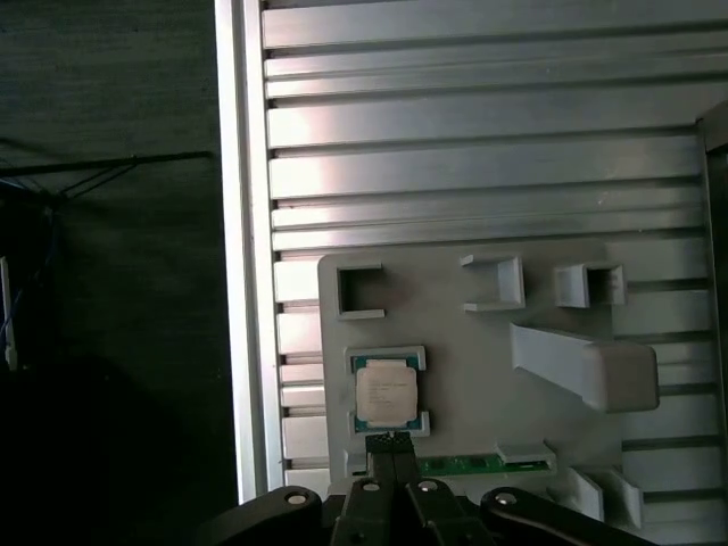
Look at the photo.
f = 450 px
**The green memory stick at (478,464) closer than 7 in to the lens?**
no

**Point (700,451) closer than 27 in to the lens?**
yes

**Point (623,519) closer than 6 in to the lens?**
no

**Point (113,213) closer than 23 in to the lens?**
no

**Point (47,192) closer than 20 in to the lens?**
no

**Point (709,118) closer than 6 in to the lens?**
no

